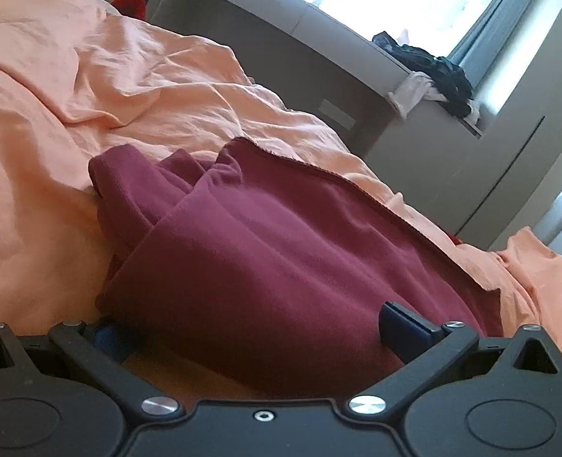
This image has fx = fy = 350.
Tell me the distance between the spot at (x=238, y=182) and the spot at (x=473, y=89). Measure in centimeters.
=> 232.8
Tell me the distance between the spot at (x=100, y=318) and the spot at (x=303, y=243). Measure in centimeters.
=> 11.1
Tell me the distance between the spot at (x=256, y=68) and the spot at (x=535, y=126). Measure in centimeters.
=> 178.0
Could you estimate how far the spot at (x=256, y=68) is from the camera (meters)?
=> 2.113
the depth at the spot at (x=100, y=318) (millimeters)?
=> 118
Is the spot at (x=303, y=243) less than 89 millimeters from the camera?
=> no
